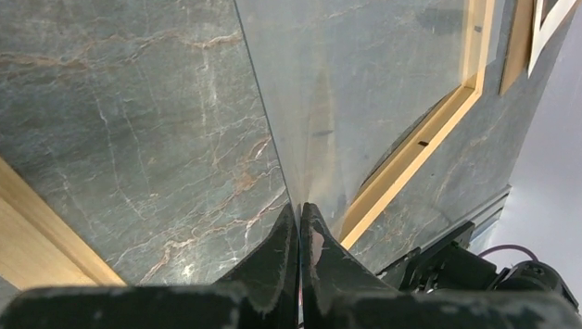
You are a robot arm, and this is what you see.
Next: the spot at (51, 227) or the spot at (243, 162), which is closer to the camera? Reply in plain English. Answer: The nearer one is the spot at (51, 227).
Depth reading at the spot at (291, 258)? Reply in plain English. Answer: Its depth is about 9.5 cm.
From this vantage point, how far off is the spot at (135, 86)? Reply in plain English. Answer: The spot at (135, 86) sits about 14.1 cm away.
